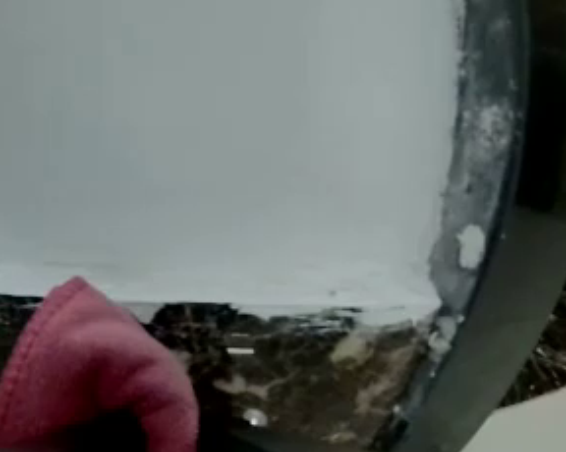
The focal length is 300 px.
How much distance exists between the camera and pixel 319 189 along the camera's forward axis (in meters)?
0.12

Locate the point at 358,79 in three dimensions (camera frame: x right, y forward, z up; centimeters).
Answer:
(3.2, 12.0, 5.7)

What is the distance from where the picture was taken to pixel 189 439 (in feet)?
0.26

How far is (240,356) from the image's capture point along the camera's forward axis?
11.1 centimetres

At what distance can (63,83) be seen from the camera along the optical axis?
0.09m

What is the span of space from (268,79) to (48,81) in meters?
0.09

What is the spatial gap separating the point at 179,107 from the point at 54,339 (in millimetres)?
94

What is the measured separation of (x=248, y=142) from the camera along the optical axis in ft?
0.37

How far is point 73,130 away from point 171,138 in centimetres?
3.9

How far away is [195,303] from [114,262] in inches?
1.45

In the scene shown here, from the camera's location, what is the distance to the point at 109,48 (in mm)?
91

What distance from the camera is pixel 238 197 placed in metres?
0.12

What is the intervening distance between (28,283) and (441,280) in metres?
0.18

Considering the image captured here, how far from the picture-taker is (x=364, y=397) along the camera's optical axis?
0.13 m

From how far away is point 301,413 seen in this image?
127mm

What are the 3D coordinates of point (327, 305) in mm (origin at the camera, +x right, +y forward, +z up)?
(18, 118, -30)

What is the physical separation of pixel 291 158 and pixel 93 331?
96 millimetres

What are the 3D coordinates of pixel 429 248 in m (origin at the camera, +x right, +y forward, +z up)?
(0.067, 0.140, -0.009)
